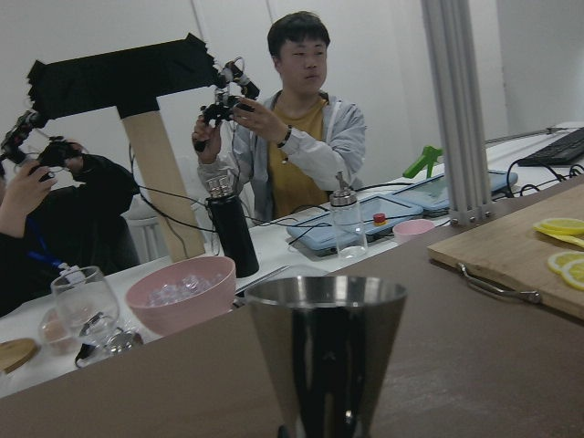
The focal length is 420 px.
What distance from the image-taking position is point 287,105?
4.686 feet

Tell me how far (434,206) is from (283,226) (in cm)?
42.3

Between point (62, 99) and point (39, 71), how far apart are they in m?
0.071

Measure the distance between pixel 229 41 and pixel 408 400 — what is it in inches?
92.11

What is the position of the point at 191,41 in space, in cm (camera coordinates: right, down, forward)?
(-25.0, -44.4, 104.7)

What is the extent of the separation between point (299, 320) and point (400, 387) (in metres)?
0.292

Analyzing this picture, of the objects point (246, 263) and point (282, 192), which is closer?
point (246, 263)

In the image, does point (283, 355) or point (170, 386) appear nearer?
point (283, 355)

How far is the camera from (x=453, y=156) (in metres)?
0.640

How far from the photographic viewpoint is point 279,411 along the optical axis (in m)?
0.379

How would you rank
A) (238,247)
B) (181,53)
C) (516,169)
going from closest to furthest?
1. (238,247)
2. (181,53)
3. (516,169)

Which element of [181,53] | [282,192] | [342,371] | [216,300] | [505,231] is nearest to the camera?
[342,371]

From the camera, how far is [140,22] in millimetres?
2167

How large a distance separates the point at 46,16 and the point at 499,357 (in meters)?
2.377

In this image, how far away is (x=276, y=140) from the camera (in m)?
1.214

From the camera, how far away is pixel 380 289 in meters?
0.161

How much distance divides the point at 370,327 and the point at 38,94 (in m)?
1.079

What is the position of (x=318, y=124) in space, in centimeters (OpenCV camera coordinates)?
(8.5, -32.3, 141.5)

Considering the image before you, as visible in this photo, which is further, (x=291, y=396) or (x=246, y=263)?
(x=246, y=263)

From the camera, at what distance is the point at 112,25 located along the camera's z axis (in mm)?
2118

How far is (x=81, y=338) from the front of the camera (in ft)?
1.904

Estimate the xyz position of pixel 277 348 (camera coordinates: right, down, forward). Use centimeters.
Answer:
(-0.4, 3.9, 12.9)

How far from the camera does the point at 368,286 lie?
0.553ft
